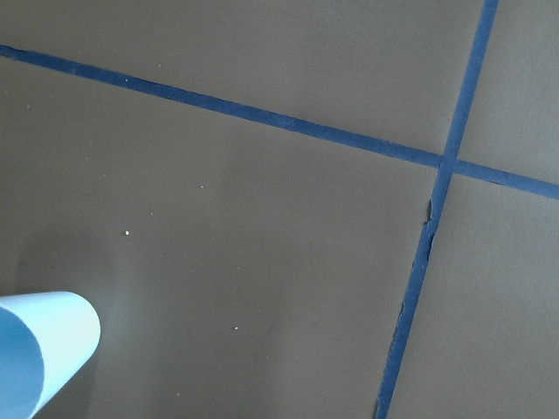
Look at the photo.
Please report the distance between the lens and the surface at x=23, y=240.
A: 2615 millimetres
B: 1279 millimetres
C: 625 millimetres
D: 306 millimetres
D: 306 millimetres
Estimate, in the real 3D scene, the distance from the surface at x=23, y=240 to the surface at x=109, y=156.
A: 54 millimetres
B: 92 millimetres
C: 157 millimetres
B: 92 millimetres
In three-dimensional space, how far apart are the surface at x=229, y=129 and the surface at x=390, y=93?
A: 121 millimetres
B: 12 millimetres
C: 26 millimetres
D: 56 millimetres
A: 121 millimetres
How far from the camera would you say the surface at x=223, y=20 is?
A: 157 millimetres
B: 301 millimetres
B: 301 millimetres
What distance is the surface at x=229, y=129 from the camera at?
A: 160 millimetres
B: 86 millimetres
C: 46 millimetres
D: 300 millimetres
D: 300 millimetres
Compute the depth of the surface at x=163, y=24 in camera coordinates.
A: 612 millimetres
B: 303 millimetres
B: 303 millimetres
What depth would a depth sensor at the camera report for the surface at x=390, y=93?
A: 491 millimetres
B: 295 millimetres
B: 295 millimetres
